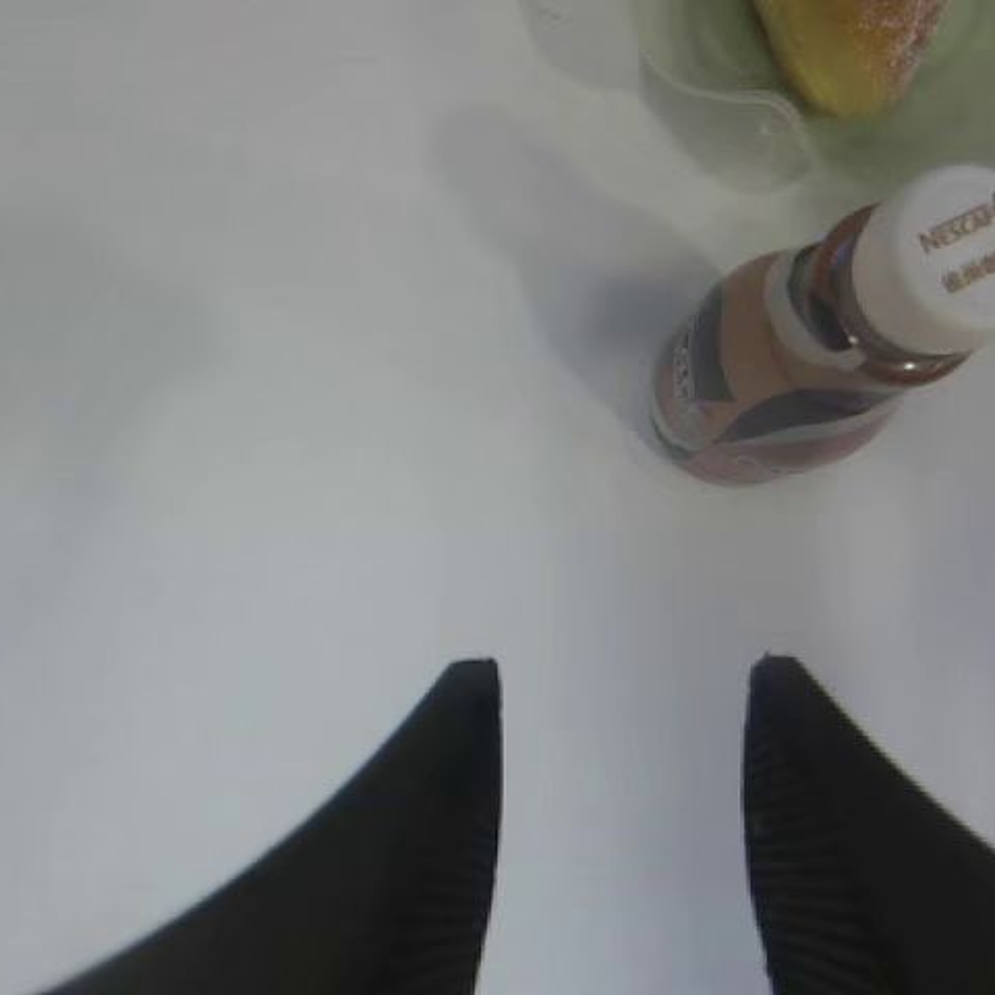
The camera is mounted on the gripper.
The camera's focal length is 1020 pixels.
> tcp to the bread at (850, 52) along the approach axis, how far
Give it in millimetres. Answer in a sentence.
For the fingertips to be even with the bread at (850, 52), the arm must advance 238 mm.
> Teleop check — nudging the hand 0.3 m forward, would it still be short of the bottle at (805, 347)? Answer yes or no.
No
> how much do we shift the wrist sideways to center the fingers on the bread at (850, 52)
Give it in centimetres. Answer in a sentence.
The lateral offset of the bread at (850, 52) from the gripper fingertips is 7.1 cm to the right.
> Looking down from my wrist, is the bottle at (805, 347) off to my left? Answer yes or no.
No
